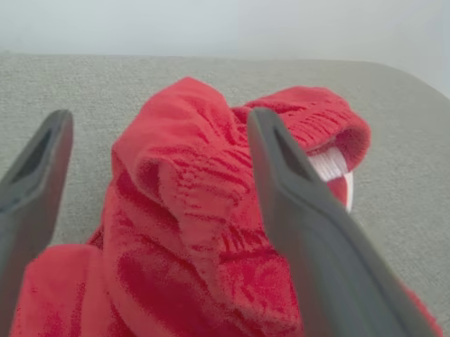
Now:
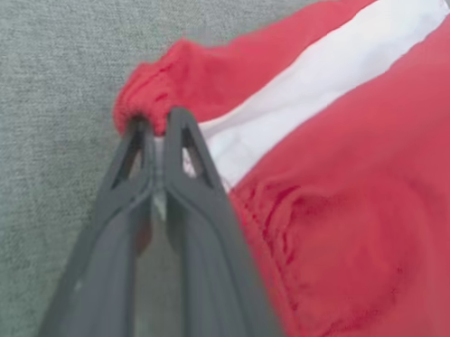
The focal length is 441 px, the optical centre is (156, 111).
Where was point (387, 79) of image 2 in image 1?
out of view
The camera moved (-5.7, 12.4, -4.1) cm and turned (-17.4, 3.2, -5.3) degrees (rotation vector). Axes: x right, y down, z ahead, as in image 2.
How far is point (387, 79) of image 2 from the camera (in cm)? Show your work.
In image 1: out of view, so can't triangulate
Depth: about 22.6 cm
